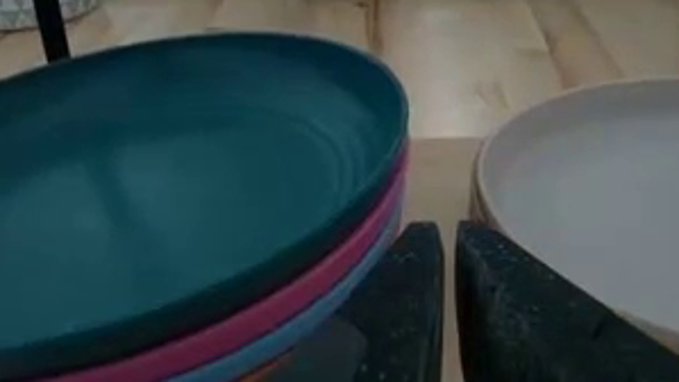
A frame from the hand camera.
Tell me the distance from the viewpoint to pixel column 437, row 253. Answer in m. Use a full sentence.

From the lens, pixel column 437, row 253 is about 0.094 m away.

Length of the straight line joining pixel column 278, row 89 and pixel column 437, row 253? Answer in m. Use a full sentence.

The distance from pixel column 278, row 89 to pixel column 437, row 253 is 0.214 m.

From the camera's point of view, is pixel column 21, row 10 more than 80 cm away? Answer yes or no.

No.

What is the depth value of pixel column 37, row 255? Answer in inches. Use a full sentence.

The camera is separated from pixel column 37, row 255 by 9.9 in.

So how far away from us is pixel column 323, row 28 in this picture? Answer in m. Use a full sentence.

The camera sees pixel column 323, row 28 at a depth of 0.603 m.

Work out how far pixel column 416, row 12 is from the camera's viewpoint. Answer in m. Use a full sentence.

Measured from the camera, pixel column 416, row 12 is 0.632 m away.

